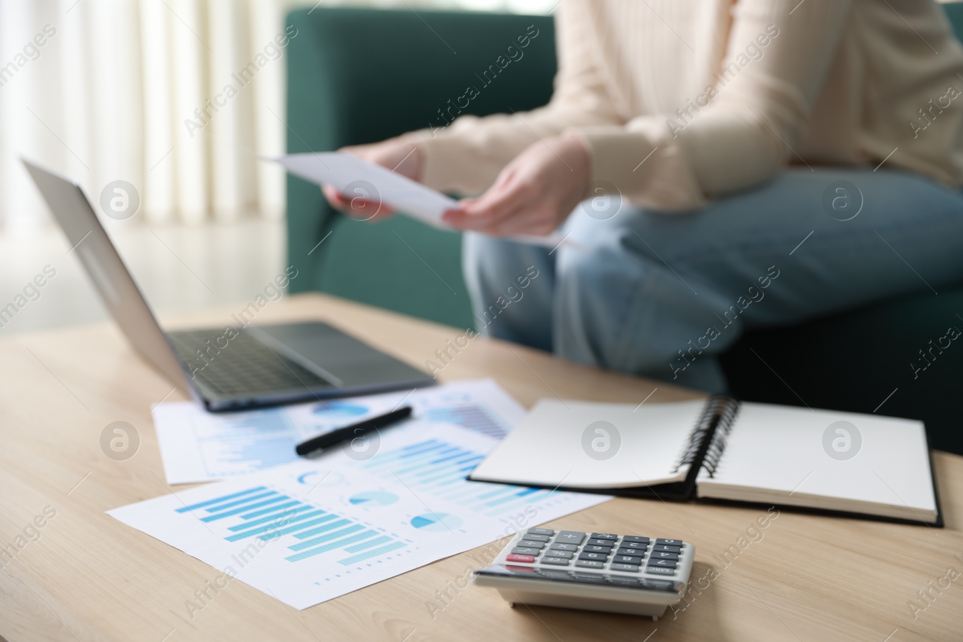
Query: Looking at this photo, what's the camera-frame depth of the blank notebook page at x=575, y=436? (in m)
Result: 0.848 metres
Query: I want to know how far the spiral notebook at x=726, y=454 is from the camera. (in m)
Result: 0.798 metres
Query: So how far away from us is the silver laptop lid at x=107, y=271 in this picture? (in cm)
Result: 92.7 centimetres
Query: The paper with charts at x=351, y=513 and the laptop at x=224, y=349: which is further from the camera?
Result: the laptop
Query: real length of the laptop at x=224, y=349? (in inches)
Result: 13.6 inches
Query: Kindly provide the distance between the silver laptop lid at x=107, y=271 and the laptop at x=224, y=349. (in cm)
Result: 13.8 centimetres
